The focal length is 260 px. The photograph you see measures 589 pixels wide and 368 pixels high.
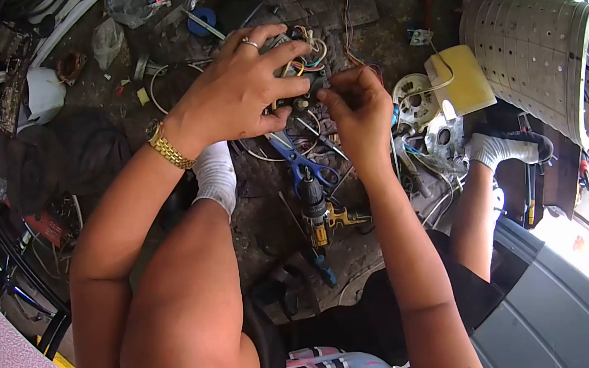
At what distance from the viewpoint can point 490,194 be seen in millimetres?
456

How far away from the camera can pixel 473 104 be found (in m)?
0.386

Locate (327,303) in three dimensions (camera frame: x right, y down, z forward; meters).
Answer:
(0.100, 0.369, 0.728)

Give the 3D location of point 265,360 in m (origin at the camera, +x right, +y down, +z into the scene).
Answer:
(-0.031, 0.173, 0.208)

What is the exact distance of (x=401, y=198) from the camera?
272mm

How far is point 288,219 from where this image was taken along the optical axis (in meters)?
0.581

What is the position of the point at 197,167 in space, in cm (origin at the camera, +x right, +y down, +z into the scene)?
(-18.4, -3.3, 46.5)

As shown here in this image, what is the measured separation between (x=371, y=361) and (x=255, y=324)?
147mm

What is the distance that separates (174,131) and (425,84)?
51.2cm

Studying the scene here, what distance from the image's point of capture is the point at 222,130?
240mm

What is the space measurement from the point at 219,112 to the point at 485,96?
47.5 cm

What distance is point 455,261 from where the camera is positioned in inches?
15.82

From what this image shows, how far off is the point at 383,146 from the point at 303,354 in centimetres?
30.4

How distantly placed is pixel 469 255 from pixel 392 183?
28.5 cm

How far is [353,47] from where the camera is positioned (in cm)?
45.7

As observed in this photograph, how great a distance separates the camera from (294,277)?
0.628m

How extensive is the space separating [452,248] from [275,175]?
40.0 centimetres

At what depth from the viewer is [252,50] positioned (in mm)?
224
